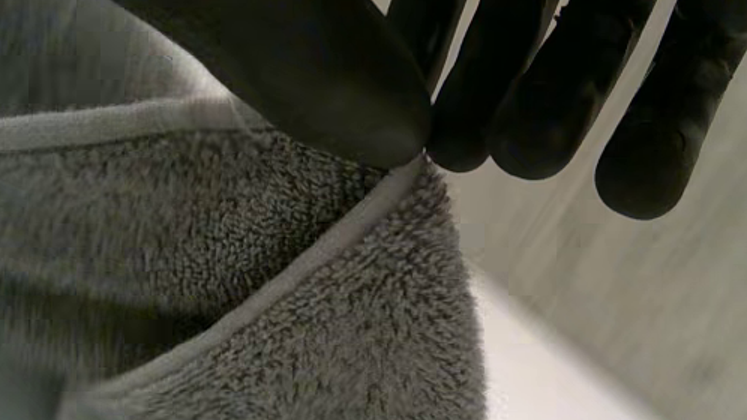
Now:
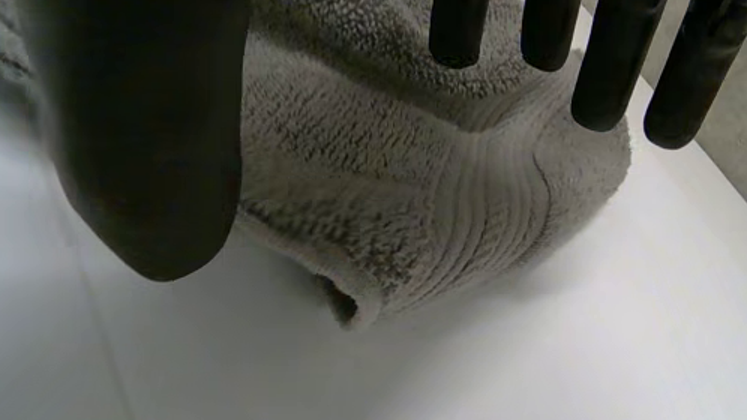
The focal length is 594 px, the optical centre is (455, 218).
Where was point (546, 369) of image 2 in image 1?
out of view
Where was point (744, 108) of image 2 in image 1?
[579, 298]
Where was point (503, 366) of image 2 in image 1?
out of view
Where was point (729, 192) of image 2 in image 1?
[586, 377]
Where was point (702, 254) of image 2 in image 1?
out of view
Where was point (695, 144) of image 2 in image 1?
[548, 337]
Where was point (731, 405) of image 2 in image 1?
out of view
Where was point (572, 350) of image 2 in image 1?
out of view
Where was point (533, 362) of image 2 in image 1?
out of view
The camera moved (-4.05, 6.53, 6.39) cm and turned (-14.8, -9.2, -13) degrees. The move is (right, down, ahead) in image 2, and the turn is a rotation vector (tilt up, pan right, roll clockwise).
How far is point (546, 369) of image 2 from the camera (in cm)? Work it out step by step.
Match in image 1: out of view, so can't triangulate
Estimated depth ≈ 22.2 cm
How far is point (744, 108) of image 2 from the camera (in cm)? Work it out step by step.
Match in image 1: (579, 298)
Lens distortion: small
Corrected for the turn = (579, 298) rotated by (14.8, 9.2, 13) degrees = (676, 183)
Shift in y = 183 − 108 = 75 px
Pixels from centre = 183 − 218 = -35 px
Depth = (focal length × move down − pixels from centre × move ahead) ÷ shift = (594 × 6.53 − (-35) × 6.39) ÷ 75 = (3878.82 − (-223.65)) ÷ 75 = 4102.47 ÷ 75 = 54.7 cm
